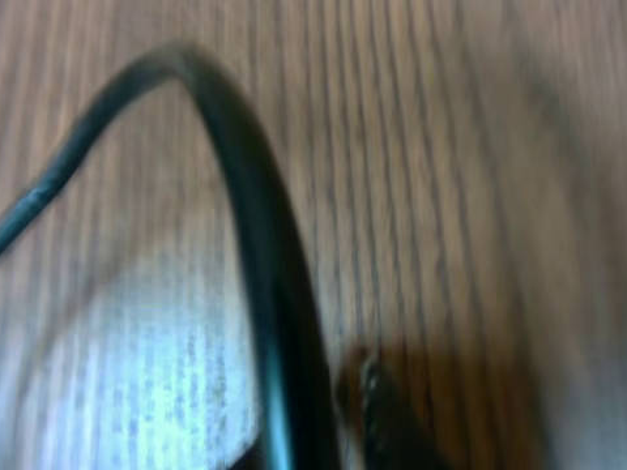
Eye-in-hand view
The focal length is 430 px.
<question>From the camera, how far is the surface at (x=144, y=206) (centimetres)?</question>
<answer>12.3</answer>
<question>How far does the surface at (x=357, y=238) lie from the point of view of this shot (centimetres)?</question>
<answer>10.6</answer>
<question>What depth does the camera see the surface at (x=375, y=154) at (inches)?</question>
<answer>4.2</answer>
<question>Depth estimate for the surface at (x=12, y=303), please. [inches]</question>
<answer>5.1</answer>
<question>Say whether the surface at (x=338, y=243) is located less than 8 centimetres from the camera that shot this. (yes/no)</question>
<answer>no</answer>
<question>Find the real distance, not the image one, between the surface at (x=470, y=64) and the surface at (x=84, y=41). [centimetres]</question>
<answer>11.7</answer>
